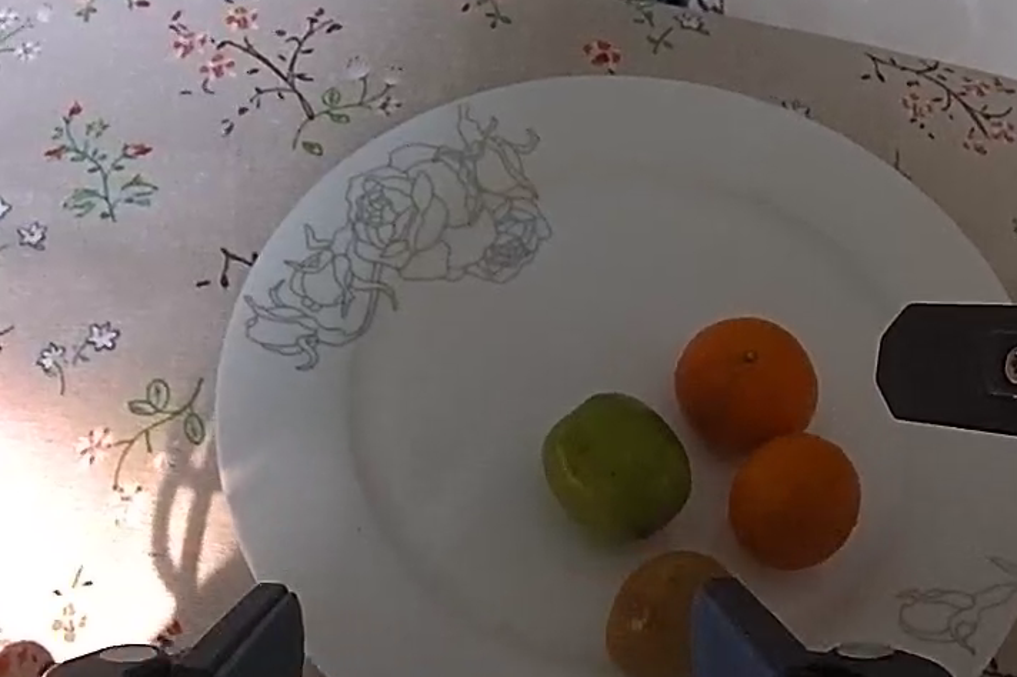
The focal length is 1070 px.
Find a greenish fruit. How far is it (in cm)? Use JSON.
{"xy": [614, 460], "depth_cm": 22.7}
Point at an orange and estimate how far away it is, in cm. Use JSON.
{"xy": [742, 376], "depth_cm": 23.6}
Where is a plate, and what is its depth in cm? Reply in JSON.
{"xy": [527, 247], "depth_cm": 28.6}
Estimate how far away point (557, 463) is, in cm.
23.0
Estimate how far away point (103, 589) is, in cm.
23.3
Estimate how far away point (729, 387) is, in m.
0.24
